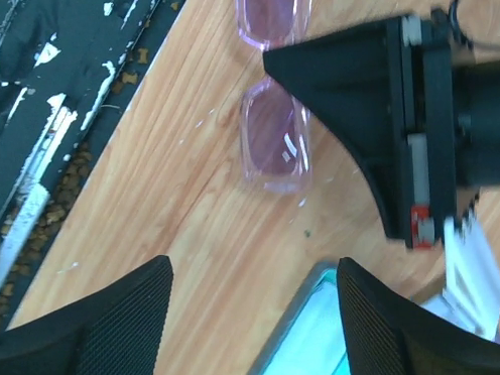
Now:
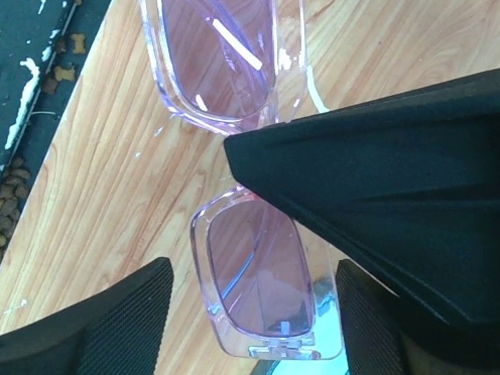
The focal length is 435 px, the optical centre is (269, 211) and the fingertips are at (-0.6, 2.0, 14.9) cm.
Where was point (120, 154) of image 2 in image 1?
[168, 140]
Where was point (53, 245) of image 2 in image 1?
[106, 214]
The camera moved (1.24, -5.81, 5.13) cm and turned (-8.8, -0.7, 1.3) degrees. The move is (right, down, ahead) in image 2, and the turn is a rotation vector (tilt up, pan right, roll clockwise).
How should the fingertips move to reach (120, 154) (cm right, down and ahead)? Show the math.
Same point in image 1: (168, 140)
Lens distortion: small
With the camera's turn undone = (168, 140) rotated by (8.8, 0.7, -1.3) degrees = (167, 72)
Shift in y = 72 - 154 = -82 px
Pixels from centre = 72 - 211 = -139 px
Depth = (focal length * move down - pixels from centre * move ahead) / shift = (435 * (-5.81) - (-139) * 5.13) / (-82) = (-2527.35 - (-713.07)) / (-82) = -1814.28 / (-82) = 22.1 cm
Right of the camera = (x - centre x) * depth / focal length = (120 - 269) * 22.1 / 435 = -7.6 cm
Down from the camera = (y - centre y) * depth / focal length = (154 - 211) * 22.1 / 435 = -2.9 cm
Offset = (right, down, depth) - fingertips = (-7.6, -2.9, 22.1) - (-0.6, 2.0, 14.9) = (-7.0, -4.9, 7.2) cm
Would closing now pinch that exact spot? no
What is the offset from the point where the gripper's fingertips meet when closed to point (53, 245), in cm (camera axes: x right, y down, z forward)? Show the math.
Same point in image 1: (106, 214)
Lens distortion: small
With the camera's turn undone = (106, 214) rotated by (8.8, 0.7, -1.3) degrees = (110, 151)
Shift in y = 151 - 245 = -94 px
Pixels from centre = 151 - 211 = -60 px
Depth = (focal length * move down - pixels from centre * move ahead) / shift = (435 * (-5.81) - (-60) * 5.13) / (-94) = (-2527.35 - (-307.8)) / (-94) = -2219.55 / (-94) = 23.6 cm
Right of the camera = (x - centre x) * depth / focal length = (53 - 269) * 23.6 / 435 = -11.7 cm
Down from the camera = (y - centre y) * depth / focal length = (245 - 211) * 23.6 / 435 = 1.8 cm
Offset = (right, down, depth) - fingertips = (-11.7, 1.8, 23.6) - (-0.6, 2.0, 14.9) = (-11.1, -0.2, 8.7) cm
Would closing now pinch that exact spot? no
